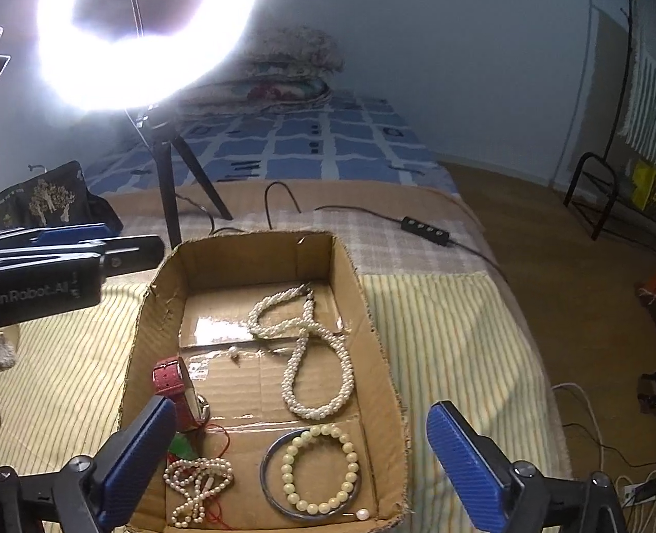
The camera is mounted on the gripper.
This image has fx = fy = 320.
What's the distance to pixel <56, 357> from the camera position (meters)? 0.243 m
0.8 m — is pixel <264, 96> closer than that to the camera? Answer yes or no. no
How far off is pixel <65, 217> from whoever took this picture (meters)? 0.332 m
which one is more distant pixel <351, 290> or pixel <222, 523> pixel <351, 290>
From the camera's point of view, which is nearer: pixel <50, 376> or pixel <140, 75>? pixel <50, 376>
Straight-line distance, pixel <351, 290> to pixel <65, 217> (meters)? 0.406 m
